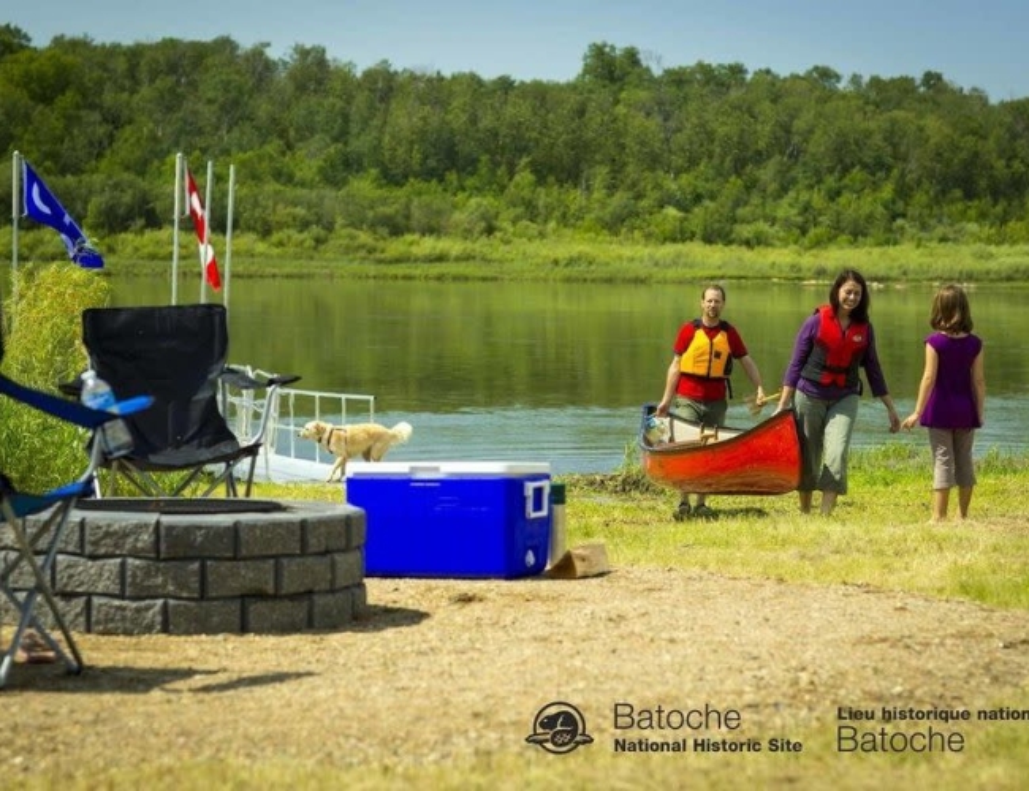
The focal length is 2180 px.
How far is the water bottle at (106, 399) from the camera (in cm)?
647.3
